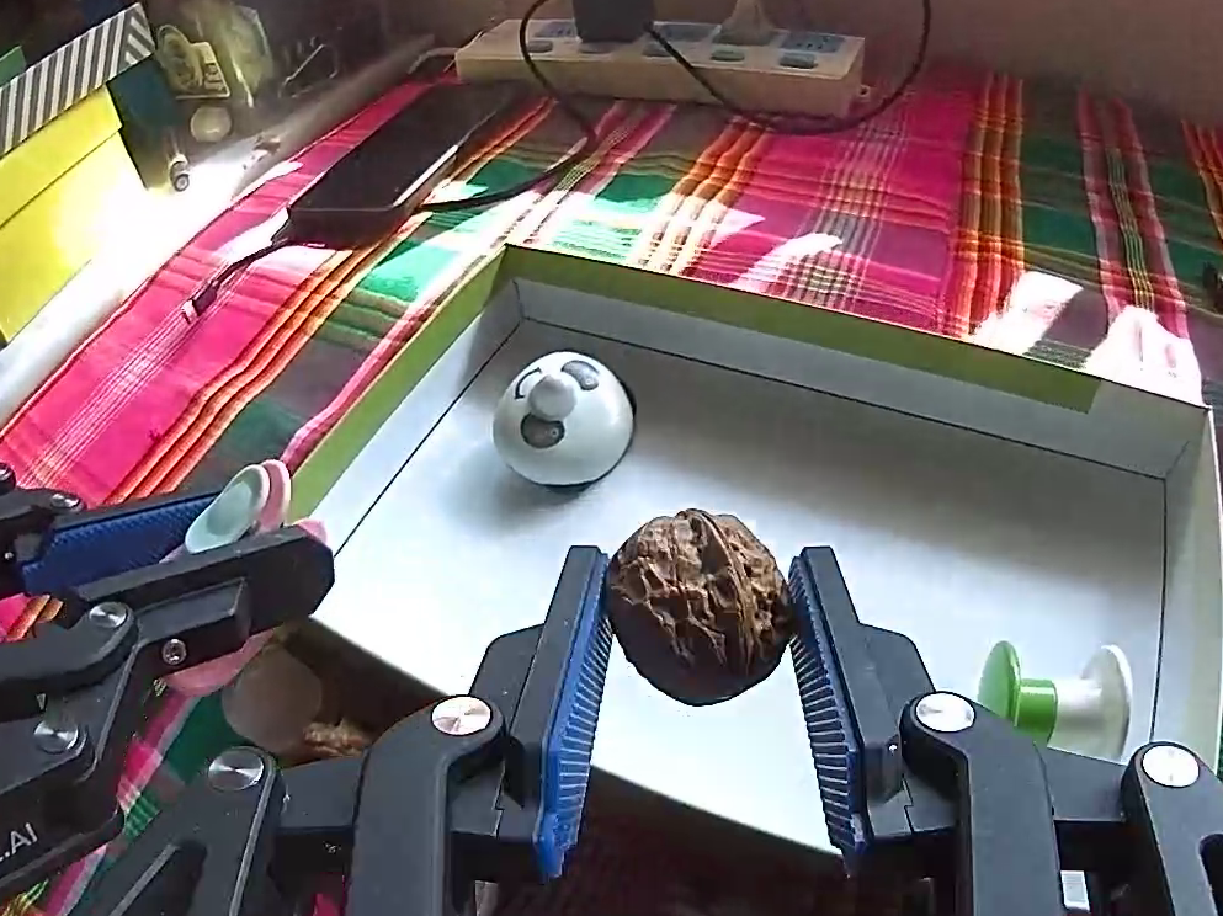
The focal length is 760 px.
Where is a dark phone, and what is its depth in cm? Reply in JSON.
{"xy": [413, 152], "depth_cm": 37.4}
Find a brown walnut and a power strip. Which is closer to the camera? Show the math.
Brown walnut: at (700, 612), depth ~ 10.4 cm
Power strip: at (803, 74), depth ~ 38.2 cm
Compare the depths: 10.4 < 38.2
Answer: brown walnut
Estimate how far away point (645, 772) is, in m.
0.164
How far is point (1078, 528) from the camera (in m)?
0.201
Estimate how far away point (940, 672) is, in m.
0.176
